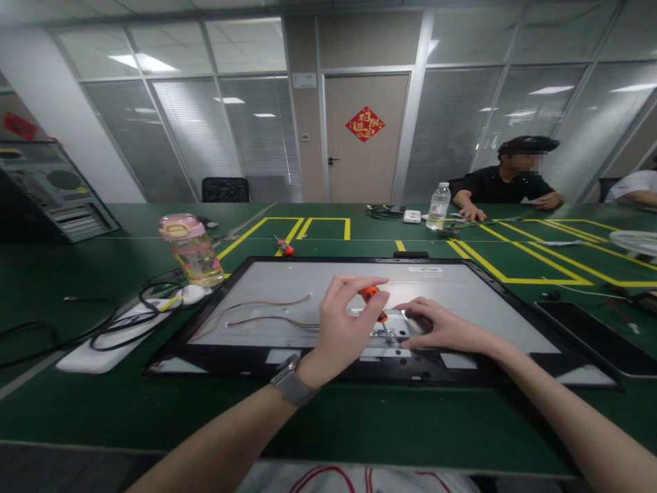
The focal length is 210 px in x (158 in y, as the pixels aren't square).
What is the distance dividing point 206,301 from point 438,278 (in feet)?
1.70

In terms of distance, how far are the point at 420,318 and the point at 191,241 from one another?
519 mm

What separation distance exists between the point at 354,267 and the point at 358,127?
2.93m

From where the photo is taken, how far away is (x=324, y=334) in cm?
23.9

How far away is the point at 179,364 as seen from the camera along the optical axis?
31.5cm

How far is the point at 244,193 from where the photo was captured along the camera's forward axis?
5.873 ft

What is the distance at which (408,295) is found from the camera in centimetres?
44.3

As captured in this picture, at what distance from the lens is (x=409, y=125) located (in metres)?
2.50

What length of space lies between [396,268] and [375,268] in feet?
0.17

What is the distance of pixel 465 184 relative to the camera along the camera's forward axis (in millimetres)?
1368

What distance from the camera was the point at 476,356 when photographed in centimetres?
30.0

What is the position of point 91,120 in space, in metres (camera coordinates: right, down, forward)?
(-2.798, -1.983, 2.479)

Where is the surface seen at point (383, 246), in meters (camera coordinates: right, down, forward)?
(0.180, 0.001, 0.676)

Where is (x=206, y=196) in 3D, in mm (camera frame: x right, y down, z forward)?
(-1148, -637, 2005)

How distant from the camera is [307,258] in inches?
23.74

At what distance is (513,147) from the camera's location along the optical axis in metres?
1.15

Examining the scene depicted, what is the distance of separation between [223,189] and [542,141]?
2.37 meters
